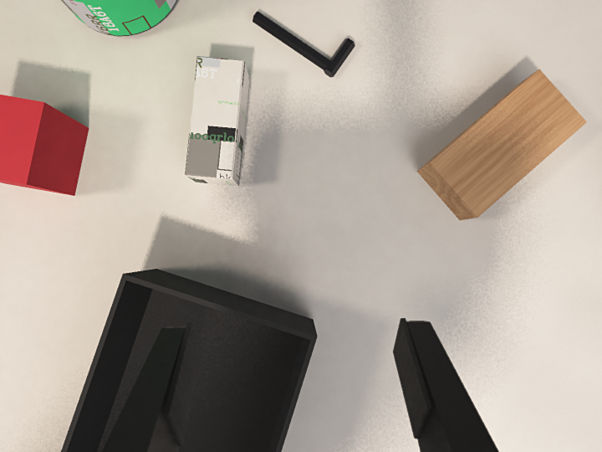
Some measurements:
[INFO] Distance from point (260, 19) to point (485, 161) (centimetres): 14
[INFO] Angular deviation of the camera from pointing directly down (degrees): 3
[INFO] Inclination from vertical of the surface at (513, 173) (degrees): 90
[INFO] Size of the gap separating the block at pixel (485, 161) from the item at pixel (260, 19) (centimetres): 7
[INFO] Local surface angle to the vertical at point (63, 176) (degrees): 0
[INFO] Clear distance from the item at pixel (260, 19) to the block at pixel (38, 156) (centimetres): 11
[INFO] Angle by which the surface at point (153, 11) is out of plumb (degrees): 0
